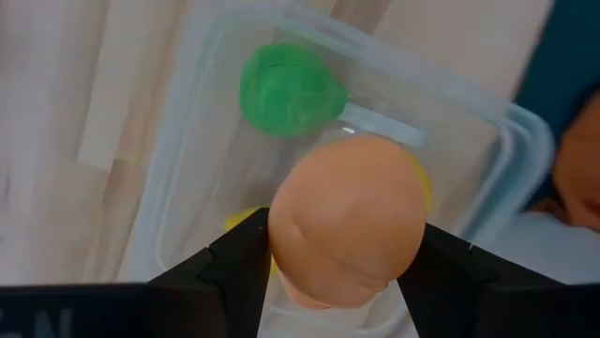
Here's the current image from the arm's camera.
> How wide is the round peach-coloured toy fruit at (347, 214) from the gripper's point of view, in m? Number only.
0.044
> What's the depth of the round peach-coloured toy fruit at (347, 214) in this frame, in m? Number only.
0.079
